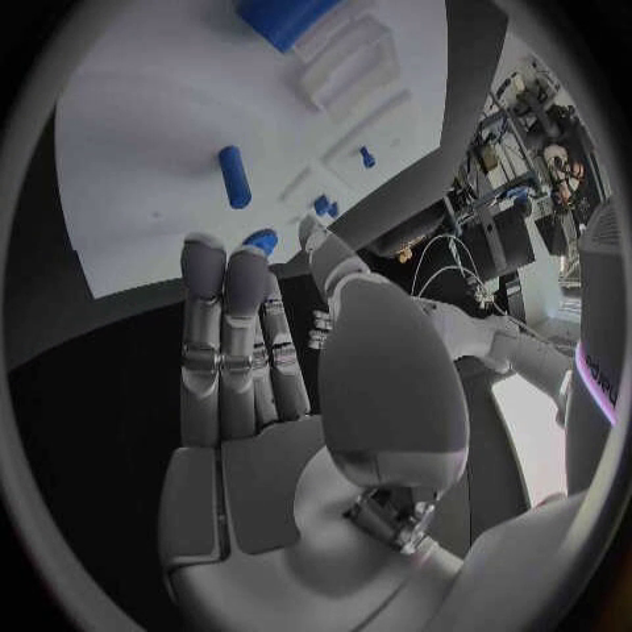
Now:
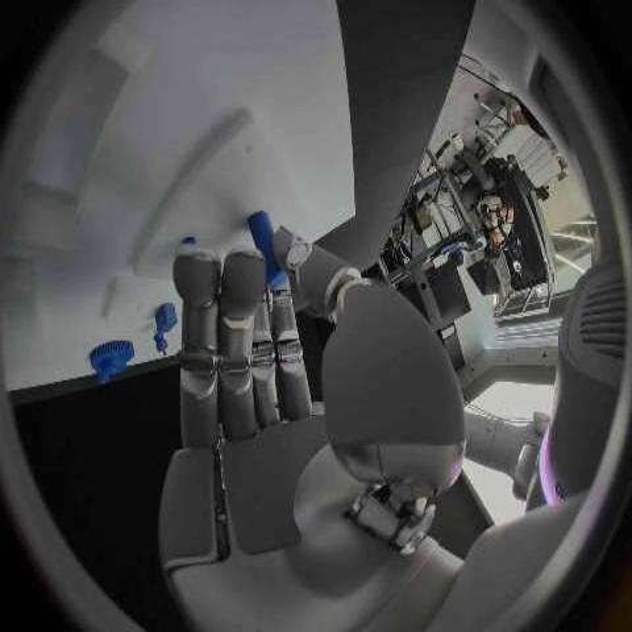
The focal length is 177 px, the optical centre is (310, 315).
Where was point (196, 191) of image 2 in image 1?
[378, 123]
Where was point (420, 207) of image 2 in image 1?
[485, 146]
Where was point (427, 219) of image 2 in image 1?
[492, 159]
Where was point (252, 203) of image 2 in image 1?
[394, 134]
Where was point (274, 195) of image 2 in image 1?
[404, 131]
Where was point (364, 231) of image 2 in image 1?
[441, 161]
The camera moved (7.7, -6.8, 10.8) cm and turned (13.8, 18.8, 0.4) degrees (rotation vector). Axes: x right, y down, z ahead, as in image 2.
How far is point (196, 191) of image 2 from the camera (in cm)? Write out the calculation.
Same point in image 1: (378, 123)
Lens distortion: too large to triangulate
Depth by eye ≈ 7.4 cm
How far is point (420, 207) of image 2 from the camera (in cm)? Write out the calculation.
Same point in image 1: (485, 146)
Lens distortion: too large to triangulate
Depth by eye ≈ 98.8 cm
